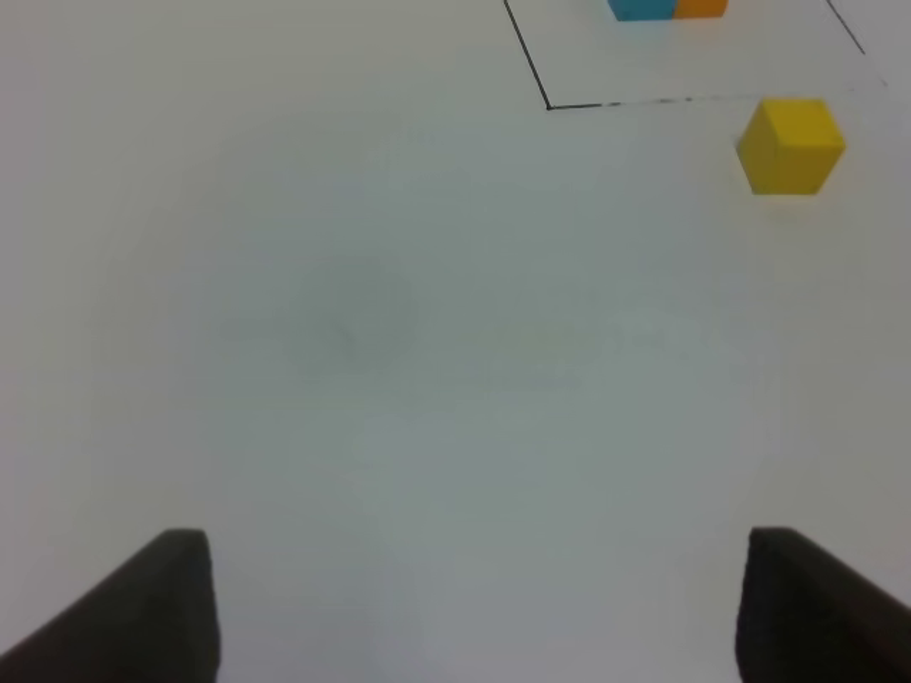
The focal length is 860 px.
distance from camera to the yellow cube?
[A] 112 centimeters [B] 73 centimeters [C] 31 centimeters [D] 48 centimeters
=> D
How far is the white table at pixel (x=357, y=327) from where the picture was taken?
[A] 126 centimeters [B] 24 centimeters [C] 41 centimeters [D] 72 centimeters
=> C
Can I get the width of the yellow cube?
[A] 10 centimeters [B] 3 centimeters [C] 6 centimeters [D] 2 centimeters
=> C
